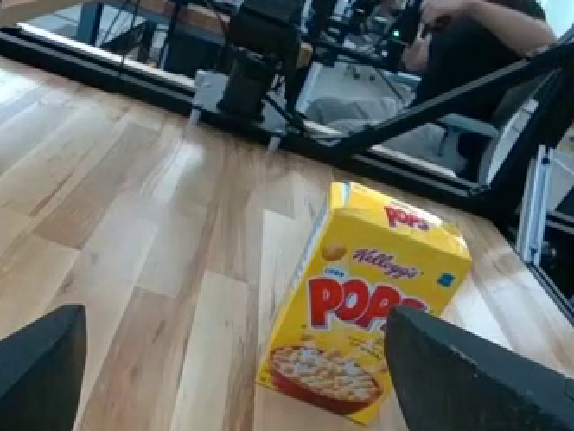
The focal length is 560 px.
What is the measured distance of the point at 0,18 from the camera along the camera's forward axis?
29.8 cm

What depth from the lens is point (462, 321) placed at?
0.513 m

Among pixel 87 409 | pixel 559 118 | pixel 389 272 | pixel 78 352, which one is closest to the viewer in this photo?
pixel 78 352

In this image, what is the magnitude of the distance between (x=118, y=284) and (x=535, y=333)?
38.6 centimetres

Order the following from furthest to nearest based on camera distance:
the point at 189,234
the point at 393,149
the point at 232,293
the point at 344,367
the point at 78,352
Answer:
the point at 393,149 → the point at 189,234 → the point at 232,293 → the point at 344,367 → the point at 78,352

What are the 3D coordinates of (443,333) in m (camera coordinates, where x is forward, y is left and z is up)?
(0.096, -0.025, -0.019)

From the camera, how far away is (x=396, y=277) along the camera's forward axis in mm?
300

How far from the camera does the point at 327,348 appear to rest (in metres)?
0.322

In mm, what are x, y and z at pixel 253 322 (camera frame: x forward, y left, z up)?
(387, 24, -74)

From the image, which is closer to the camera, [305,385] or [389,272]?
[389,272]

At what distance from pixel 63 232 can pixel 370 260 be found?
0.226 metres

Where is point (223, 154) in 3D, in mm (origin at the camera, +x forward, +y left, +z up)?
(658, 76, 71)

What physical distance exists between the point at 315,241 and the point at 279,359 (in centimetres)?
7.7

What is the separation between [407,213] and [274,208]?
0.279 meters

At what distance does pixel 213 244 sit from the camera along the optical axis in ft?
1.513

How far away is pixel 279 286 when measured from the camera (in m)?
0.443

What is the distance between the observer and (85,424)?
25.6 cm

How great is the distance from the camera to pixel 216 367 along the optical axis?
33.2 centimetres

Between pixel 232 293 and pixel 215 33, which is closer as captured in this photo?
pixel 232 293

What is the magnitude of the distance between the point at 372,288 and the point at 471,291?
11.98 inches

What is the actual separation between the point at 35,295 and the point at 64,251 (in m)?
0.056

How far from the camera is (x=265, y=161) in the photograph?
68.7 centimetres

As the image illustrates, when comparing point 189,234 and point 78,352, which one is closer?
point 78,352
